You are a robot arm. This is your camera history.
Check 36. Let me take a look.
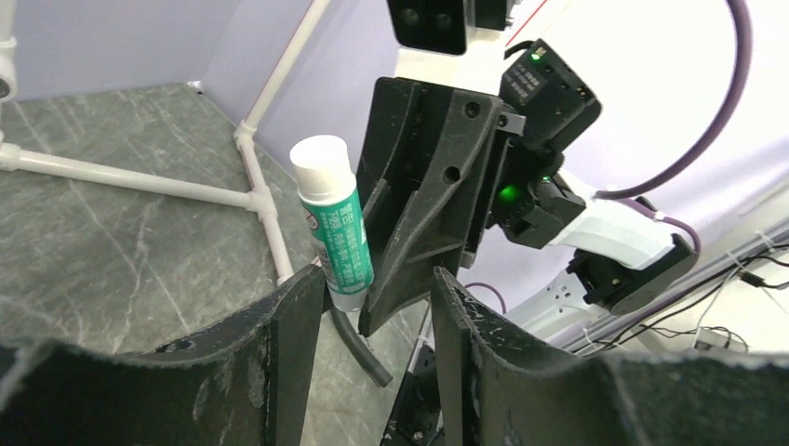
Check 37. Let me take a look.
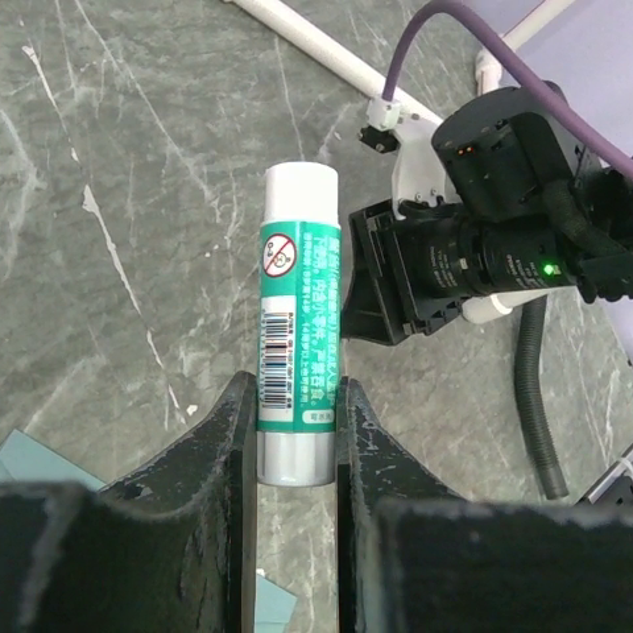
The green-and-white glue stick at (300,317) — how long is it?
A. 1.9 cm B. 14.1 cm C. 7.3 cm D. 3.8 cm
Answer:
C
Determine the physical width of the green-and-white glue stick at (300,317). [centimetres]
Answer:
1.8 cm.
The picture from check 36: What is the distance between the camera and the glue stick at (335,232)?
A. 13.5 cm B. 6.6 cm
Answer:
A
